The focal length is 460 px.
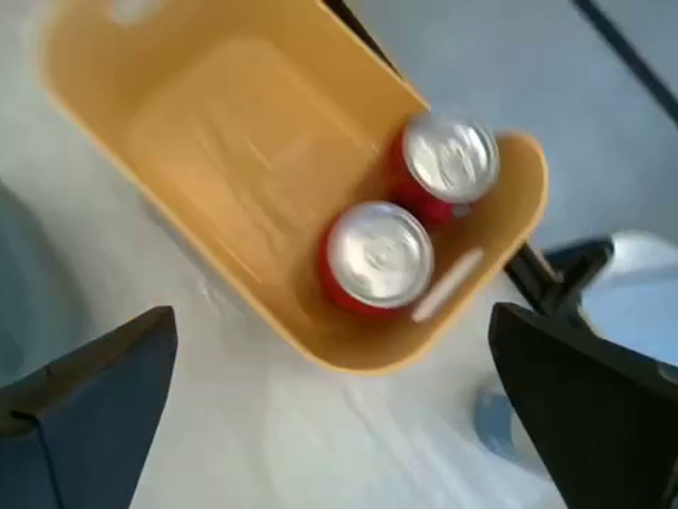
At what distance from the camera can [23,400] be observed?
2.29 inches

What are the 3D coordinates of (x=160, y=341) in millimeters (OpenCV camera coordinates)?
(-36, 18, 90)

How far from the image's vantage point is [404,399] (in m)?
0.360

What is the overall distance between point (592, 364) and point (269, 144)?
1.057 feet

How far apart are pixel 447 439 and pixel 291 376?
129 millimetres

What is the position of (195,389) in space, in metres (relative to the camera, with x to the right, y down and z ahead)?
(-0.107, 0.100, 0.330)

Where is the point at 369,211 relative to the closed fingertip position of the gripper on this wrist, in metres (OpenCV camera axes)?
(0.016, -0.041, 0.137)

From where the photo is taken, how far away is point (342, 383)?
35.3cm

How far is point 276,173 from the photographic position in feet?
1.200

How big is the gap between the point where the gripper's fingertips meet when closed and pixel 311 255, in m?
0.251

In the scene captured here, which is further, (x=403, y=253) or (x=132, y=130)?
(x=132, y=130)

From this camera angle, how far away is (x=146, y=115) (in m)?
0.350

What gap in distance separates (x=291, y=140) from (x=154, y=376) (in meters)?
0.308

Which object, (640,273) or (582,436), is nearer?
(582,436)

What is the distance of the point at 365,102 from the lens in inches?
14.01

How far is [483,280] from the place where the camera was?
0.260 m

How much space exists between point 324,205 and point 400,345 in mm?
151

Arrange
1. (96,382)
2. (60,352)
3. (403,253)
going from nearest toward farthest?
1. (96,382)
2. (403,253)
3. (60,352)

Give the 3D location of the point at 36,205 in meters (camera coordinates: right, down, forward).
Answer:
(-0.233, -0.038, 0.329)

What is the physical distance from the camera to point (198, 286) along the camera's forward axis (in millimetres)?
344

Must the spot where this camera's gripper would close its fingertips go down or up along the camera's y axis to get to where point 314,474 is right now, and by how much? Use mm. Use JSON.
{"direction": "down", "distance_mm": 143}

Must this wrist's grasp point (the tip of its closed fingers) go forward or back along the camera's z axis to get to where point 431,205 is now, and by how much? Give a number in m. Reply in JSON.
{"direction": "forward", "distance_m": 0.155}

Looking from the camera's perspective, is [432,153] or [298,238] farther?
[298,238]

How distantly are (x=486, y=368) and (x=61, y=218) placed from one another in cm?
35.3

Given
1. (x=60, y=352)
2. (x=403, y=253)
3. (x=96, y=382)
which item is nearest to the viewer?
(x=96, y=382)

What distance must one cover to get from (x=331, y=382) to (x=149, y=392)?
27.6cm

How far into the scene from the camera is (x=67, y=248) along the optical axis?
328mm
